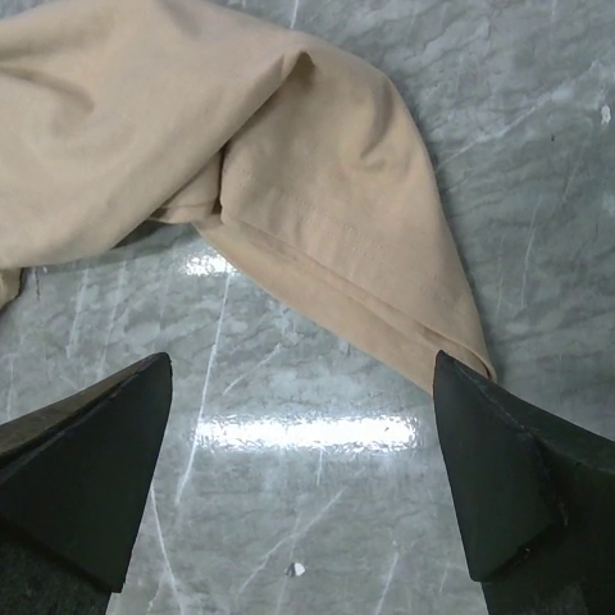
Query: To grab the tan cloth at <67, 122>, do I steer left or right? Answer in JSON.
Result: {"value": "left"}
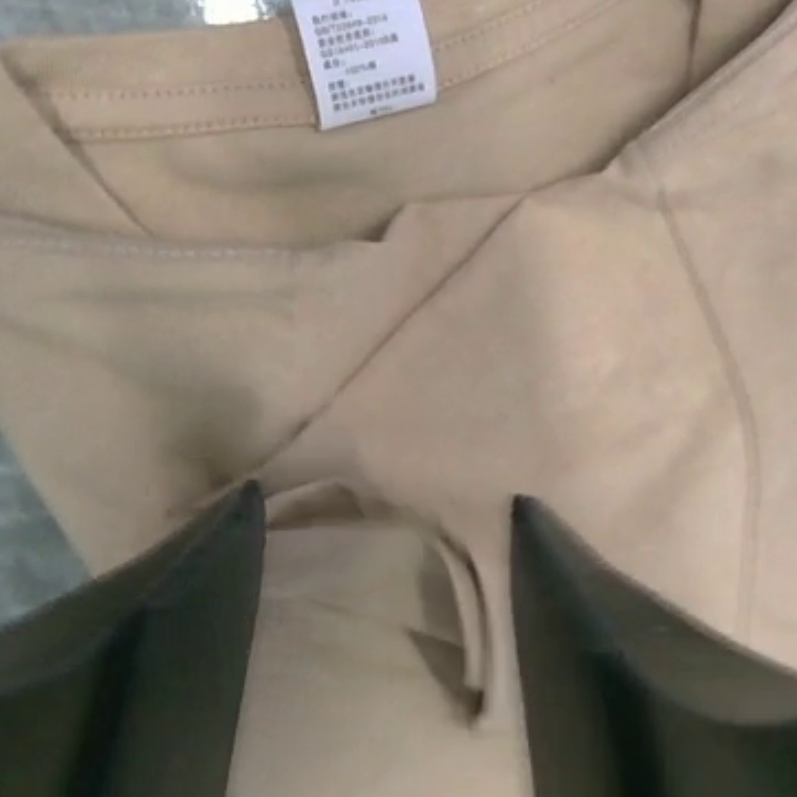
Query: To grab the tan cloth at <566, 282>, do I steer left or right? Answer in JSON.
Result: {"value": "right"}
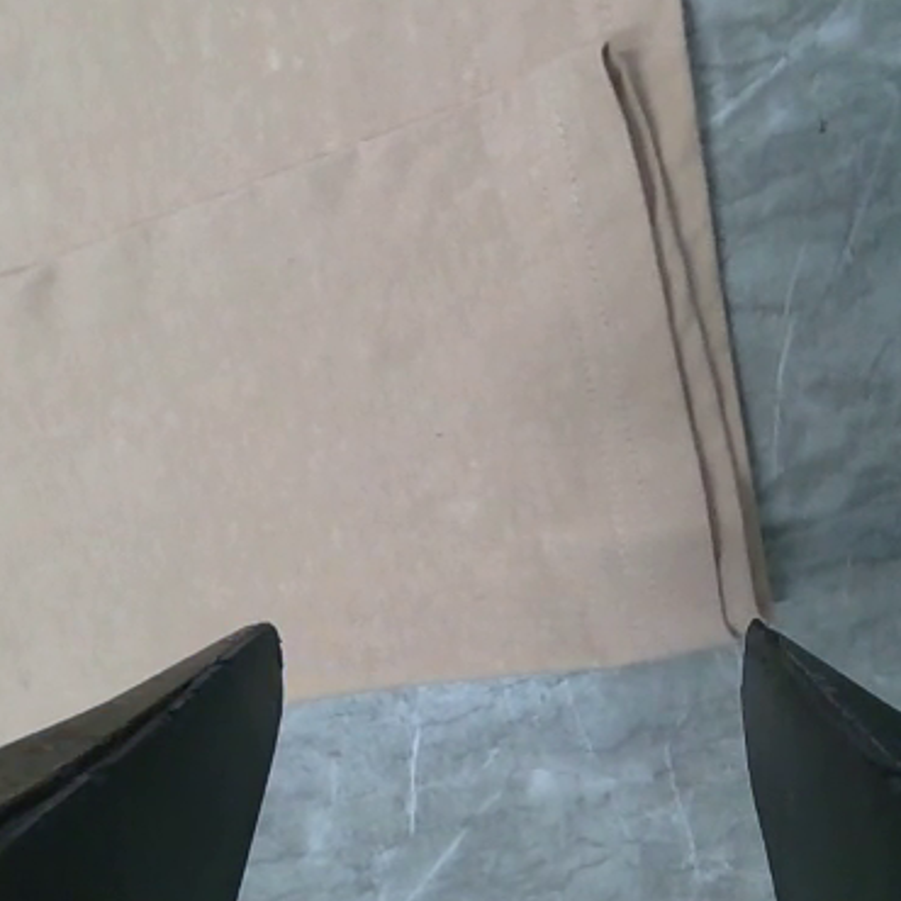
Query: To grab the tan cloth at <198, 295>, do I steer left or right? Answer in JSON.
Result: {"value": "left"}
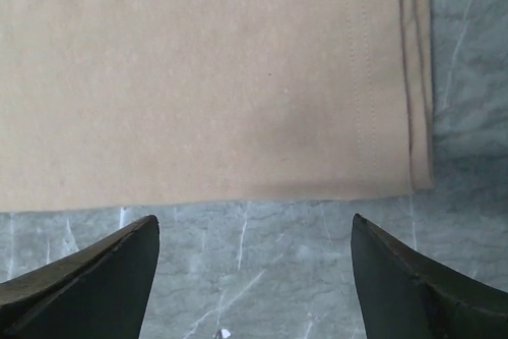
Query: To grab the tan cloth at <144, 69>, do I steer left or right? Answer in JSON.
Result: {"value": "left"}
